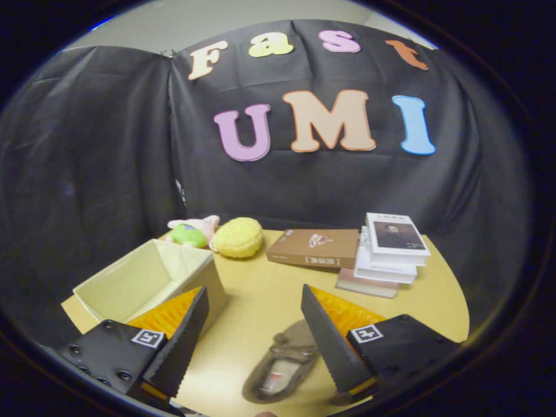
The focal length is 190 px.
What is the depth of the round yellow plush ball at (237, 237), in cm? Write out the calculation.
Real span ≈ 15.4 cm
Opposite edges: (213, 237), (262, 237)
Apparent span = 262 − 213 = 49 px
Depth = focal length × real span ÷ apparent span = 190 × 15.4 ÷ 49 = 59.7 cm
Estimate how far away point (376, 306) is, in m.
0.325
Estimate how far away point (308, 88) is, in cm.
61.4
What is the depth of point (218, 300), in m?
0.382
